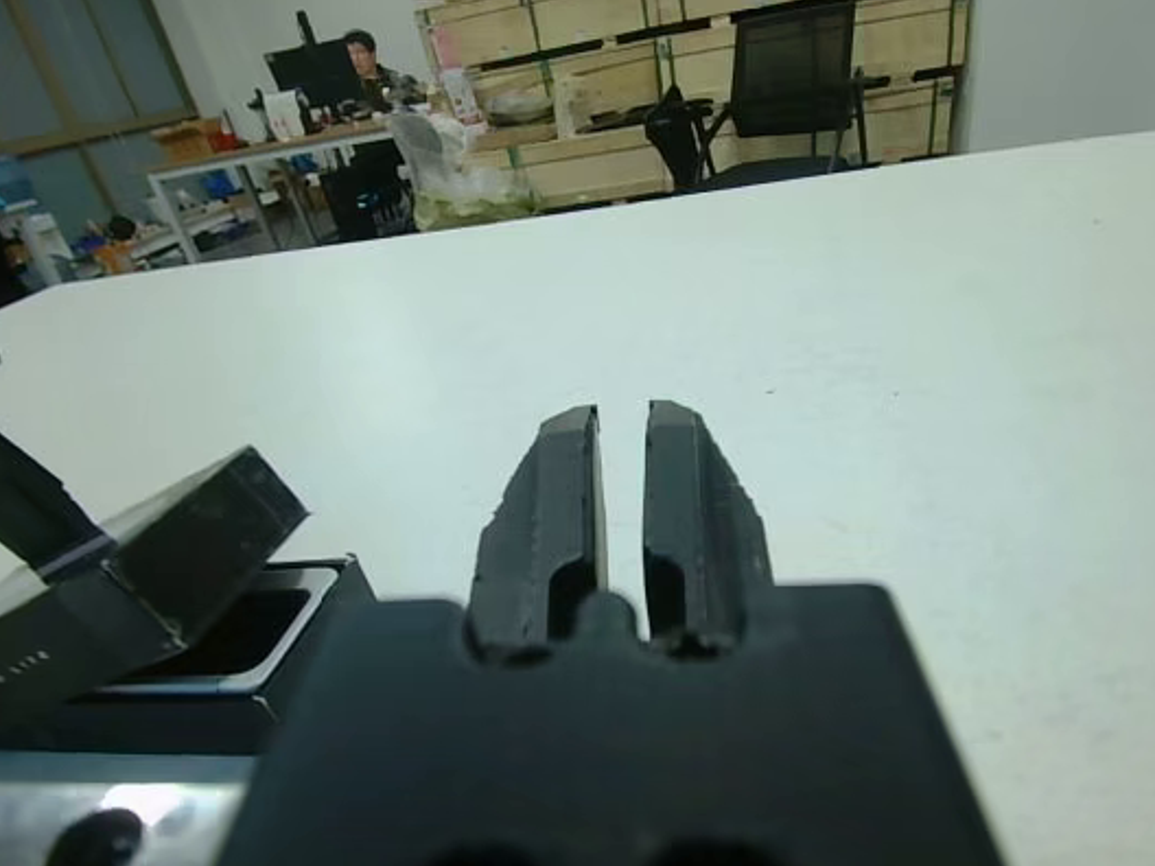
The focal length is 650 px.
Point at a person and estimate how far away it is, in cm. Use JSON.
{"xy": [364, 51], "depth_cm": 319.9}
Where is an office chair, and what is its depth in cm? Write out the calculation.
Pixel: (788, 84)
Edge pixels: (649, 115), (863, 83)
Span in the image = sqrt((863 - 649)^2 + (115 - 83)^2) = 216 px
Real span ≈ 66.9 cm
Distance = focal length * real span / span in the image = 650 * 66.9 / 216 = 201.3 cm
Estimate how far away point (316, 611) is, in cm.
17.4
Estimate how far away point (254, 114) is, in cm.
296.2
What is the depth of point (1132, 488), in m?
0.19
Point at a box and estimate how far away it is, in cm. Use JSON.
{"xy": [232, 641], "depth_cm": 16.9}
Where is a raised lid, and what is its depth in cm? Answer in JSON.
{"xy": [110, 587], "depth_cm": 14.2}
